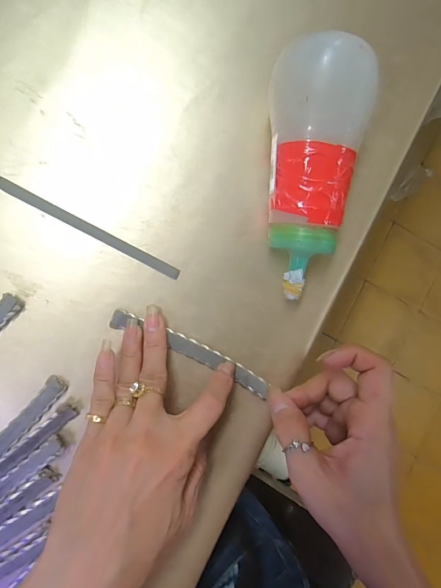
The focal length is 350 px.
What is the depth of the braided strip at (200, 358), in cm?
25.3
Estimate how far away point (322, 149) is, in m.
0.210
